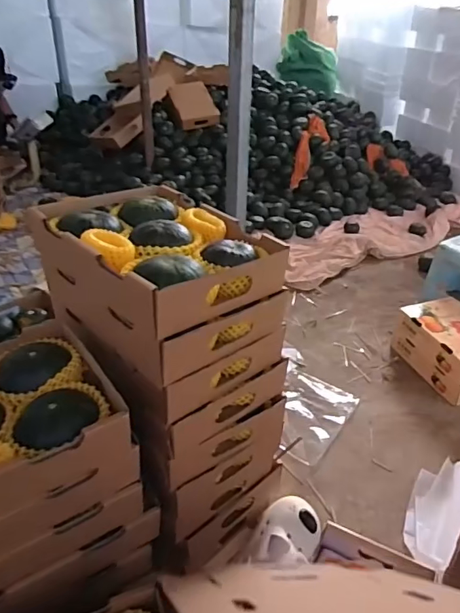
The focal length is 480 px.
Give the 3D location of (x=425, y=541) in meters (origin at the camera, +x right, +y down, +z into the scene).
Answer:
(0.415, 0.487, 0.987)

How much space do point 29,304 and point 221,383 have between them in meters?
1.073

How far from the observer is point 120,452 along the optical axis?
0.609m

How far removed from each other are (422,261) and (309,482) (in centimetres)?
124.1

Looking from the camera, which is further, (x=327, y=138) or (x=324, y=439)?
(x=327, y=138)

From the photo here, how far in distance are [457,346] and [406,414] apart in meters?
0.250

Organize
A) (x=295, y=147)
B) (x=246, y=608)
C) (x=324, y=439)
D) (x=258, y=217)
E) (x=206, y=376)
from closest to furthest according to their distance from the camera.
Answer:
(x=246, y=608), (x=206, y=376), (x=324, y=439), (x=258, y=217), (x=295, y=147)

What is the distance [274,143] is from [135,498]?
2.328 metres

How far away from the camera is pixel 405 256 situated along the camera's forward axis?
2160mm

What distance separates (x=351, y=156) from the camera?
2.628m

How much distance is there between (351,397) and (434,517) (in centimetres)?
38.6

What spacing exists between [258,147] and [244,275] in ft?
7.290

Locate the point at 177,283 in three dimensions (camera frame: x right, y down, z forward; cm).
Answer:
(-5.6, -2.9, 57.4)

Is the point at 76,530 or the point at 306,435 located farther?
the point at 306,435

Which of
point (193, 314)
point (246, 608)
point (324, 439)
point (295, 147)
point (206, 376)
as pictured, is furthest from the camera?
point (295, 147)

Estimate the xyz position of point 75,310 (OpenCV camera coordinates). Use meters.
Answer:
(-0.222, 0.001, 0.752)

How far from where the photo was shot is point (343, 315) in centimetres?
173.9

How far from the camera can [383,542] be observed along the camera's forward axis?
993 mm

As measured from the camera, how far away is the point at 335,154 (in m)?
2.642

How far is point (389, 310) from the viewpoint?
1.734 meters

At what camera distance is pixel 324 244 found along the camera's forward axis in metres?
2.167

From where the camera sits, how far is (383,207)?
2583 millimetres
